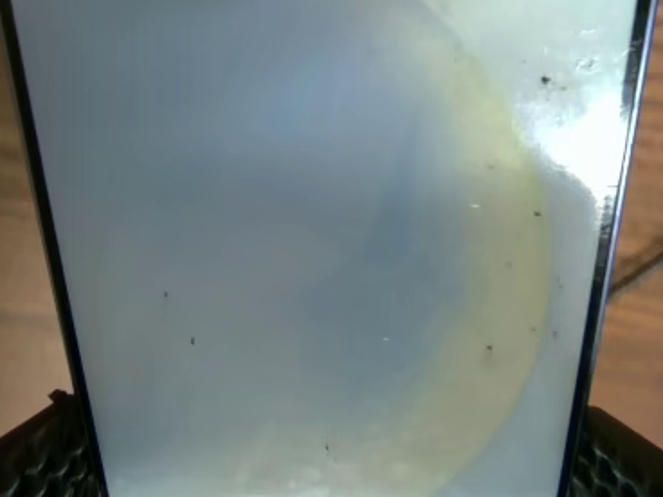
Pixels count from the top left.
From the camera's point of view, is the spot at pixel (x=99, y=4) more than 4 in away? Reply YES or NO.
=> NO.
Tell me which of the spot at pixel (x=220, y=0) and the spot at pixel (x=379, y=418) is more distant from the lens. Tell me briefly.
=> The spot at pixel (x=379, y=418), it's more distant.
how far is the spot at pixel (x=220, y=0) from the spot at pixel (x=121, y=60) in real life
(in inches) Tell me briefly.
=> It's about 0.6 in.
farther from camera: the spot at pixel (x=121, y=60) or the spot at pixel (x=182, y=472)? Tell me briefly.
=> The farther one is the spot at pixel (x=182, y=472).
How far does the spot at pixel (x=379, y=418) sit from the spot at pixel (x=182, y=472)? (in inches) Tell me briefly.
=> The distance is about 1.3 in.
What is the depth value of the spot at pixel (x=635, y=229)? (in inches) Tell me briefly.
=> Estimated at 8.4 in.
